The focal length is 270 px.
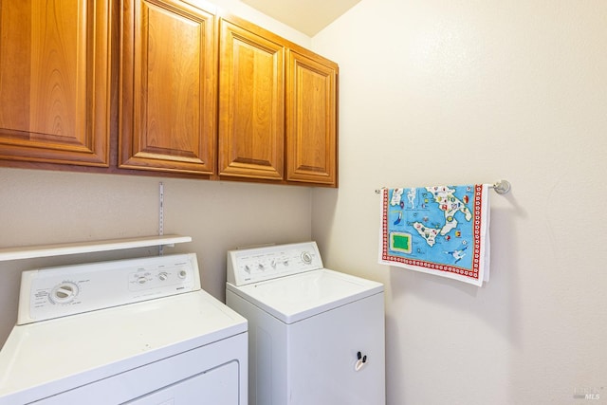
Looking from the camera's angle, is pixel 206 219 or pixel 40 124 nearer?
pixel 40 124

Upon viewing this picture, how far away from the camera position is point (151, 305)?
1194 millimetres

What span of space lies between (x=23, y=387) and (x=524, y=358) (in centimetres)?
162

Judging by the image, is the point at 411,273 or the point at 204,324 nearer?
the point at 204,324

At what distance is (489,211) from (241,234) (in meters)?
1.32

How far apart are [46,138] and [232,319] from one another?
2.95 feet

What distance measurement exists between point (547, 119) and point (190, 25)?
1517 mm

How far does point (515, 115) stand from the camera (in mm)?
1099

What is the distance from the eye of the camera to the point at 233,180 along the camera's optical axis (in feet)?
4.42

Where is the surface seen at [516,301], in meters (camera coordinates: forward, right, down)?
(1.10, 0.86, 0.40)

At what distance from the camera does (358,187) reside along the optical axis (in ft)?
5.59

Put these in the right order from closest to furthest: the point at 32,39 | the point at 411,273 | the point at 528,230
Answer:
the point at 32,39
the point at 528,230
the point at 411,273

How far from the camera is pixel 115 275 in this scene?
3.93 ft

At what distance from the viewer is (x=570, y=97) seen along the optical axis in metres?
0.98

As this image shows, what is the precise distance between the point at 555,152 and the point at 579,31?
423 millimetres

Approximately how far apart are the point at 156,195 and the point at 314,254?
1.02 m

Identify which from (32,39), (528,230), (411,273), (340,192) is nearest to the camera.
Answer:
(32,39)

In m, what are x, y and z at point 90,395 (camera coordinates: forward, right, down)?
(0.72, -0.57, 0.51)

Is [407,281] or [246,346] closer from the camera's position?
[246,346]

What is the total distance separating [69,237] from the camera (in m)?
1.22

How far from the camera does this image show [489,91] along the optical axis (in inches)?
45.9

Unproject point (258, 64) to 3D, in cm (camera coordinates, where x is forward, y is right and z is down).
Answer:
(142, -24, -72)

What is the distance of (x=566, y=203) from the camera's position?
98 cm
